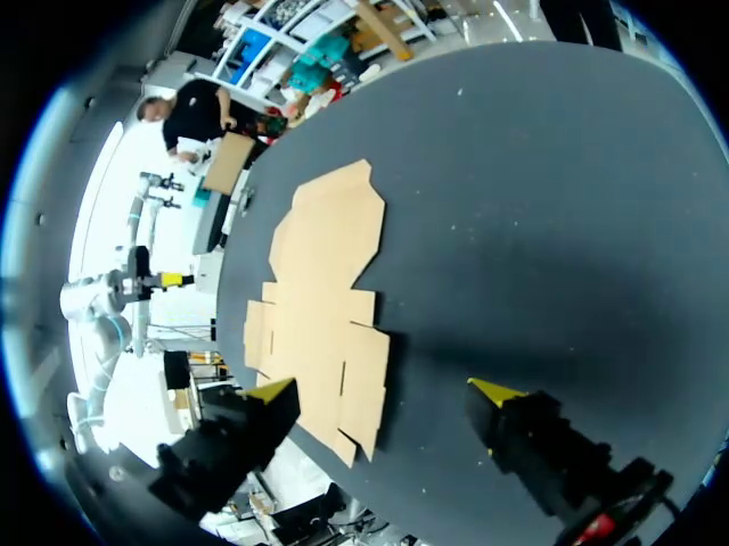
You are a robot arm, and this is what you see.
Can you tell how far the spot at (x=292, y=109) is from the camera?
around 212 cm

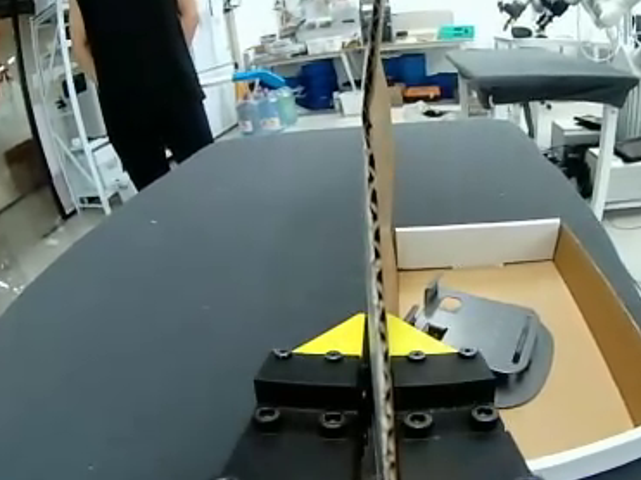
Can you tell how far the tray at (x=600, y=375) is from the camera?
around 16 cm

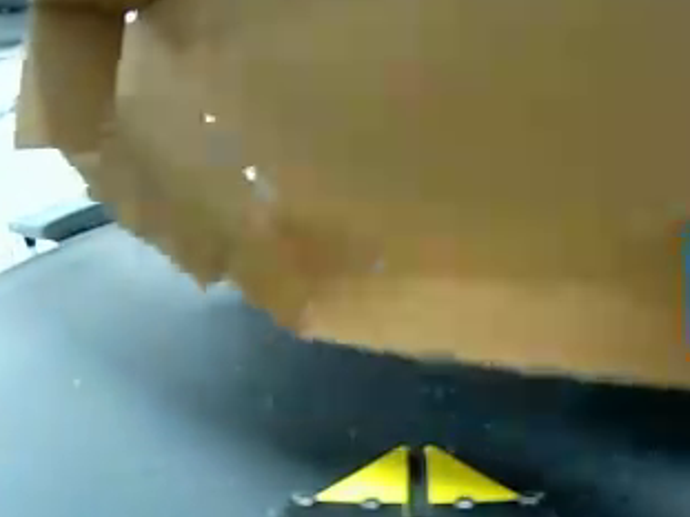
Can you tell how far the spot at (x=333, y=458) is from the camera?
around 13 cm

